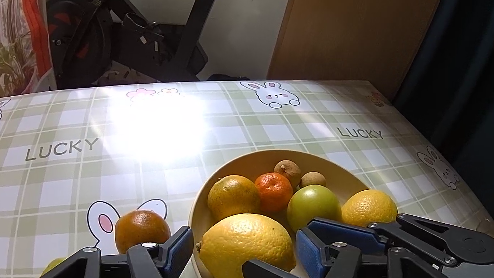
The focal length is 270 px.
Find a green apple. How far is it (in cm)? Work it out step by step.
Location: (312, 202)
Edge pixels: (287, 212), (338, 199)
Size in the image = √((338 - 287)² + (212 - 199)²) = 53 px
True size ≈ 4.4 cm
Distance from the camera = focal length × true size / size in the image = 270 × 4.4 / 53 = 22.4 cm
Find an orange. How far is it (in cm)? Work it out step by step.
Location: (276, 189)
Edge pixels: (270, 172), (280, 211)
Size in the image = √((280 - 270)² + (211 - 172)²) = 40 px
True size ≈ 3.5 cm
Distance from the camera = focal length × true size / size in the image = 270 × 3.5 / 40 = 23.6 cm
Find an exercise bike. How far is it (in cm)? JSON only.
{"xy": [85, 38], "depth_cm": 85.8}
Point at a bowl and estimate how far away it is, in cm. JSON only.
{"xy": [251, 164], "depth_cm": 25.8}
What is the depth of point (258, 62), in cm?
125.8
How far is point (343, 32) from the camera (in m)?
0.49
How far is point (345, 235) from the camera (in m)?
0.16
